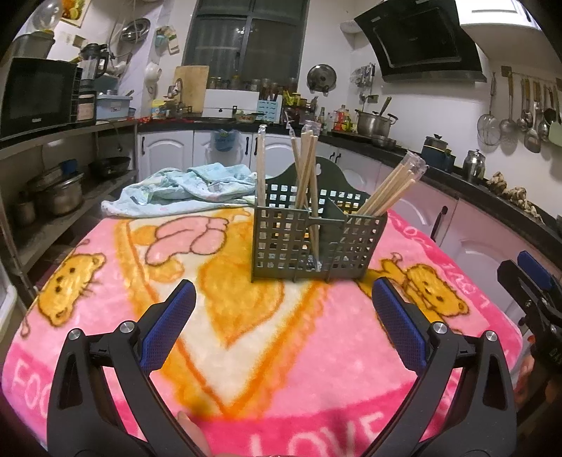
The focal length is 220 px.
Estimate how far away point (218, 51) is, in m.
1.58
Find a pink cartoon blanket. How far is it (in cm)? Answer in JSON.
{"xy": [276, 367], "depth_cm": 17.4}
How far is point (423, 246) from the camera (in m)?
0.42
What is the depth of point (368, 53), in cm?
144.4
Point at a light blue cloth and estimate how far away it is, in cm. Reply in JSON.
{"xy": [172, 191], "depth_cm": 45.6}
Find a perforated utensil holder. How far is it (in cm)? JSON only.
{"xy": [281, 252], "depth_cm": 27.4}
